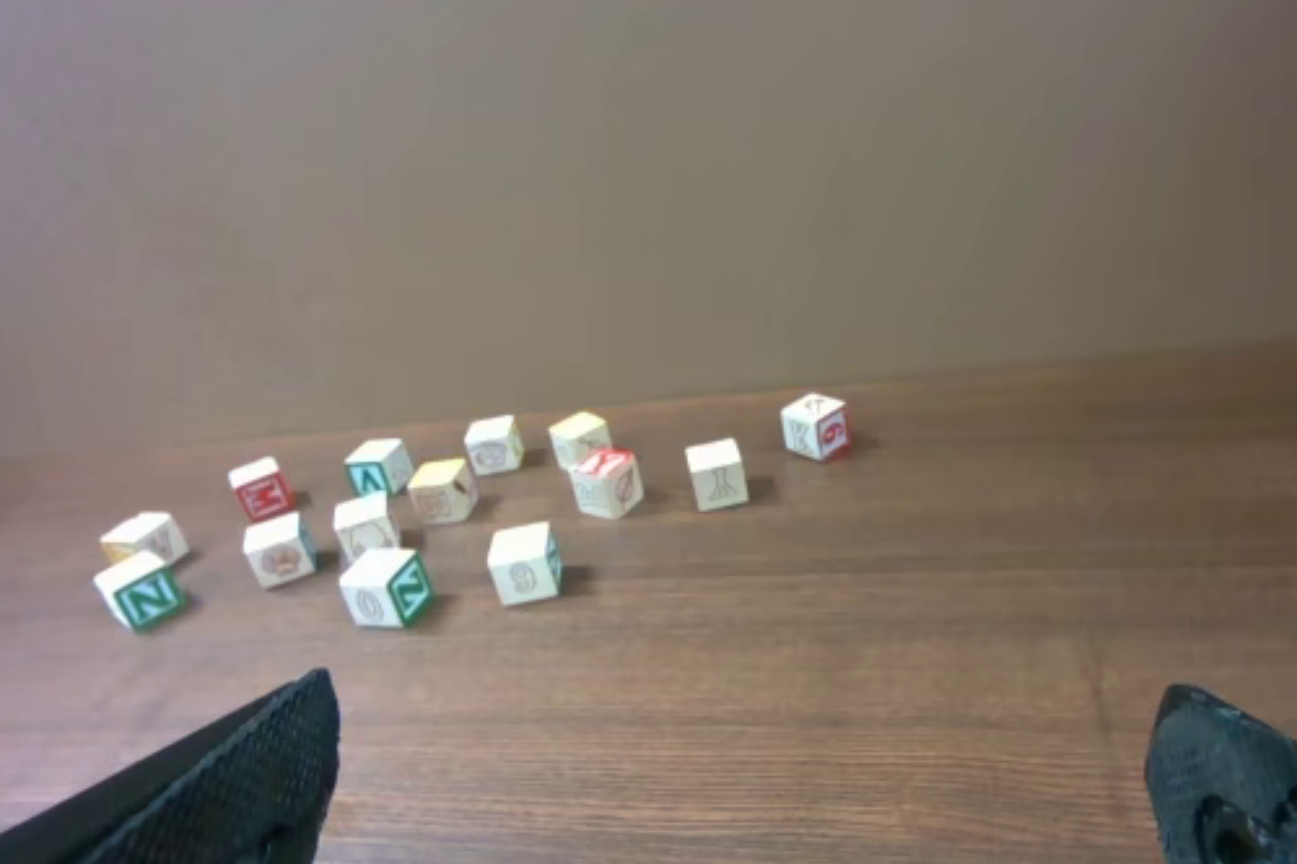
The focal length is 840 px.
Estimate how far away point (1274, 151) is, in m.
0.525
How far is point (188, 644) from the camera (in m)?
0.456
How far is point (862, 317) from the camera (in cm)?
61.0
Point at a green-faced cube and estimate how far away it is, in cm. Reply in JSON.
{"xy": [138, 587], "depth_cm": 47.3}
